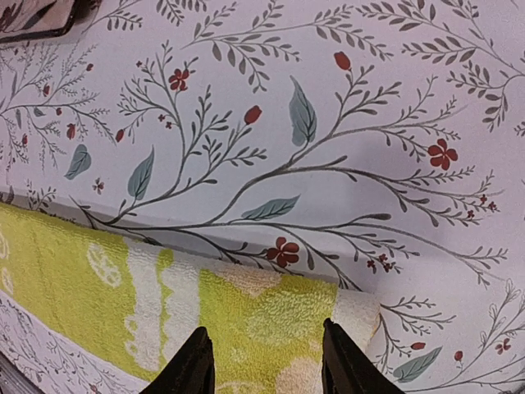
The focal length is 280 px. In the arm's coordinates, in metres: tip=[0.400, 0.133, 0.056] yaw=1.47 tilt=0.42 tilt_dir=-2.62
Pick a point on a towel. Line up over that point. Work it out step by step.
Towel: pixel (101, 307)
Spot straight below the gripper: (283, 302)
Offset right in the picture ≈ -0.134 m
Offset up in the picture ≈ -0.033 m
Picture right, in the arm's axes = (cos(yaw), sin(yaw)) = (cos(1.47), sin(1.47)) = (0.101, 0.995)
Picture up, in the arm's axes = (-sin(yaw), cos(yaw)) = (-0.995, 0.101)
Move = offset right × picture right + offset up × picture up = -0.134 × (0.101, 0.995) + (-0.033) × (-0.995, 0.101) = (0.019, -0.137) m
Goal = tip + move = (0.400, 0.133) + (0.019, -0.137) = (0.419, -0.004) m
Length of the move = √(0.019² + (-0.137)²) = 0.138 m
Lined up to begin with (within 0.02 m)? 0.138 ≥ 0.02, so no
